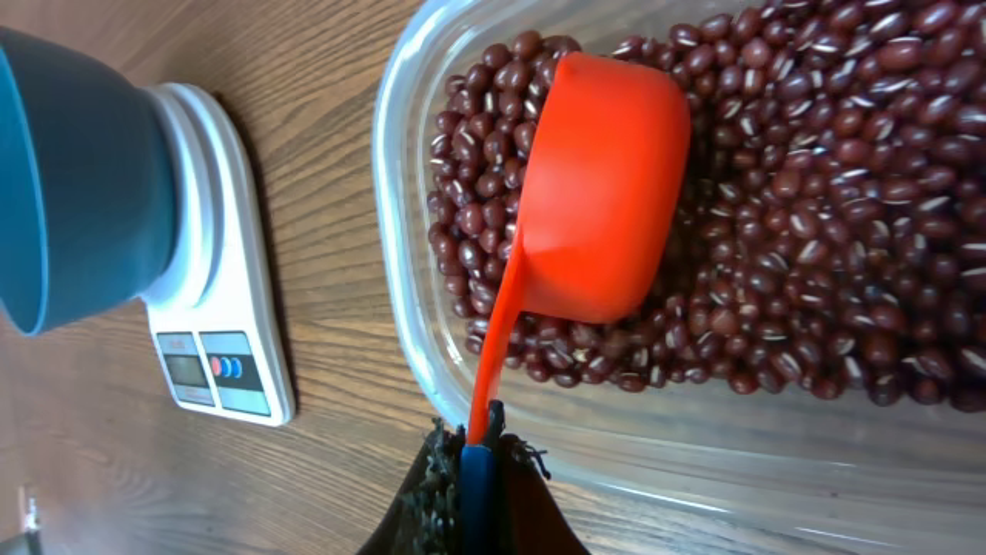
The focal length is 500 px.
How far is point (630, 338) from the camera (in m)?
0.13
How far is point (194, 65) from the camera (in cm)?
33.4
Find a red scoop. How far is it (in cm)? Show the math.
Position in the image: (613, 128)
Edge pixels: (511, 244), (652, 279)
Size in pixels = sqrt((652 - 511)**2 + (279 - 244)**2) = 145 px
Physical size ~ 3.2 cm
Distance from the camera = focal length * physical size / size in pixels = 500 * 3.2 / 145 = 11.0 cm
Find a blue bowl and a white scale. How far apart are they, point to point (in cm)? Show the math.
Blue bowl: at (87, 184), depth ~ 23.4 cm
White scale: at (210, 299), depth ~ 30.9 cm
Difference in the image plane ~ 6.1 cm
Depth difference = 30.9 - 23.4 = 7.5 cm
Total distance = sqrt(difference in the image plane**2 + depth difference**2) = sqrt(6.1**2 + 7.5**2) = 9.7 cm
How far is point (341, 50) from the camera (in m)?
0.24
